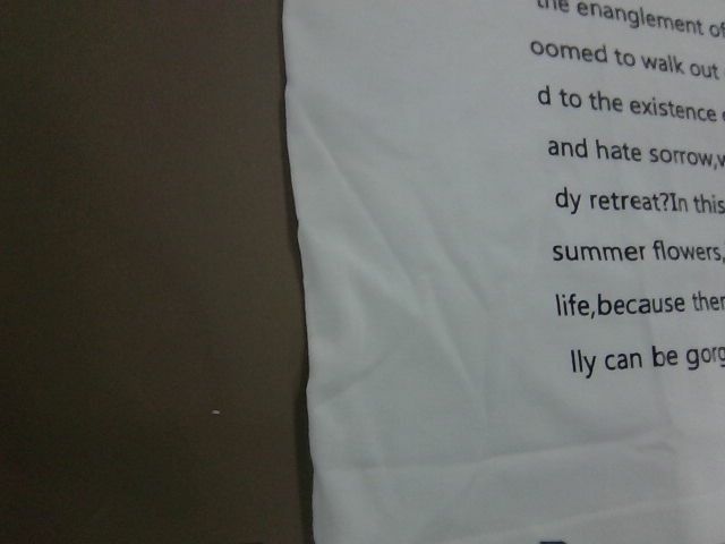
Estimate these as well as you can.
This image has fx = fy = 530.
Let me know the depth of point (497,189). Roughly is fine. Close to 0.21 m.
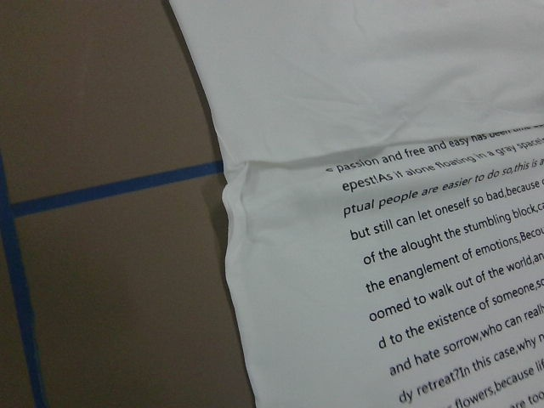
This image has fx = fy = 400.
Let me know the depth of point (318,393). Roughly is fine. Close to 0.29 m.
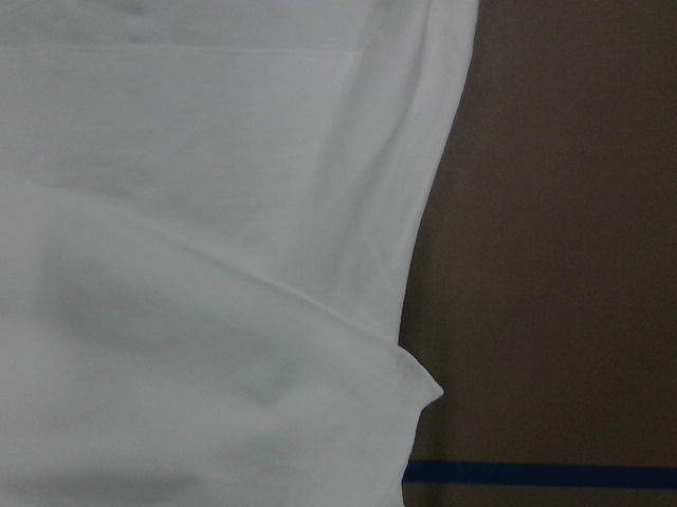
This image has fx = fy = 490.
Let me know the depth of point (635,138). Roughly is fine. Close to 0.25 m.
